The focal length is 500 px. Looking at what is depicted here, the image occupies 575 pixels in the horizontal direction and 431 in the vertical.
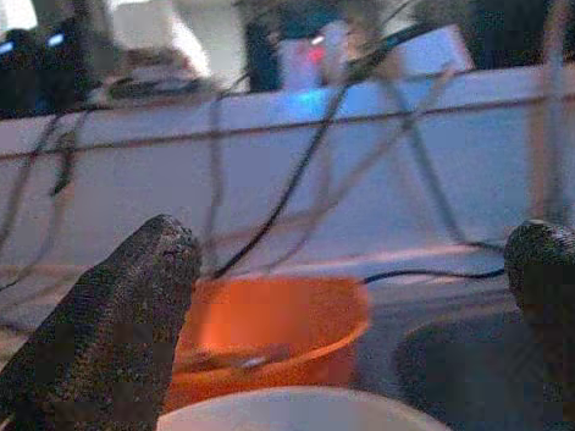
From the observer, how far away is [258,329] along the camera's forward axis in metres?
0.44

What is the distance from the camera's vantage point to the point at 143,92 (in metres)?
0.48

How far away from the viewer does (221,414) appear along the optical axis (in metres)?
0.24

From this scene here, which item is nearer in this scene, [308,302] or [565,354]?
[565,354]

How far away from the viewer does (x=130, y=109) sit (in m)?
0.51

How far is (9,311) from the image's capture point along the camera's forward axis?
0.55 m

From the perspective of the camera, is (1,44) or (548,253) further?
(1,44)

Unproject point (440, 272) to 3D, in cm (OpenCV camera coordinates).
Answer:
(17.3, 6.6, 55.4)

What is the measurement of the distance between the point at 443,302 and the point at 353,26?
32.1 centimetres

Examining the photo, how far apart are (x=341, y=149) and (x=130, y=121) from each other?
0.726ft

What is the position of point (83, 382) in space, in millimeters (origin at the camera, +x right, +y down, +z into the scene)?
(-25, 20, 62)

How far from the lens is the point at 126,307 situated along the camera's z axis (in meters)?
0.07

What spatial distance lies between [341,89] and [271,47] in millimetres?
119

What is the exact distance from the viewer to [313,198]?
53.8cm

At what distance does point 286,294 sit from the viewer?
1.454 ft

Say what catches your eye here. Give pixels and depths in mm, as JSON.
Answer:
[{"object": "orange bowl", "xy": [266, 329], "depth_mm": 434}]

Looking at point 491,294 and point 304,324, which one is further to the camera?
point 491,294

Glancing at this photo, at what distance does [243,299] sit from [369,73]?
26.8cm
